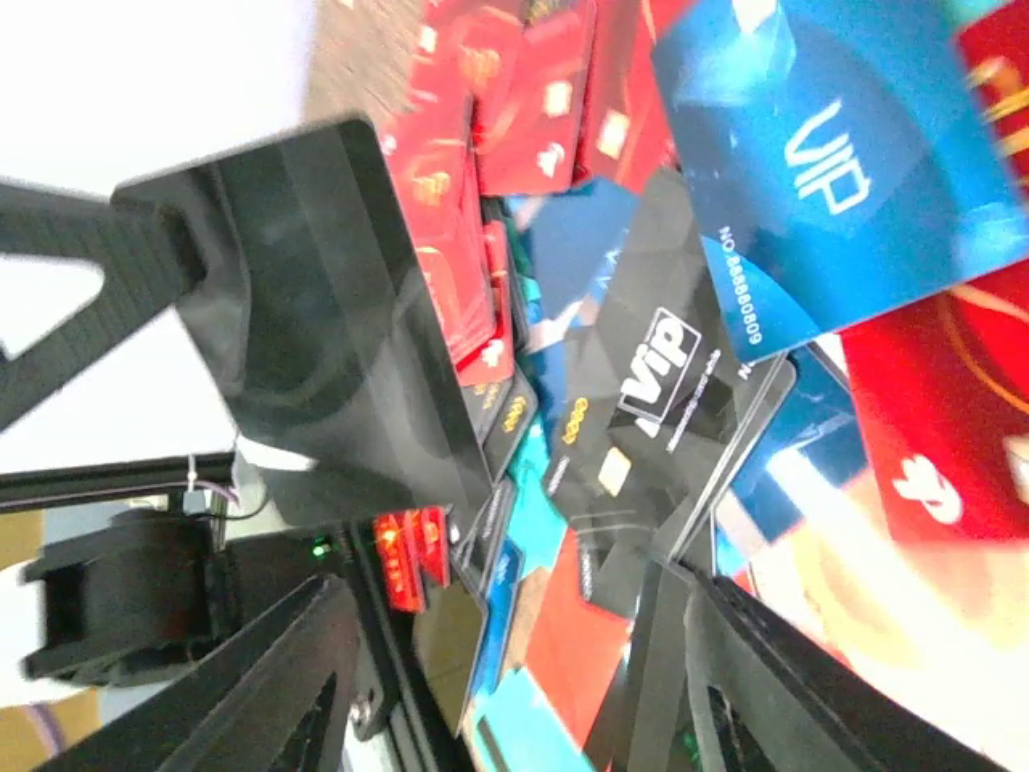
Give your best guess for how wide the glossy black card near (312, 322) is. Report lengths in meters.
Answer: 0.048m.
Could you tell me how long the glossy black card near (312, 322) is in the real world, in meters?
Answer: 0.078m.
How far away does the blue VIP card near (852, 193) sit from the point where this was shot, in meters?
Answer: 0.118m.
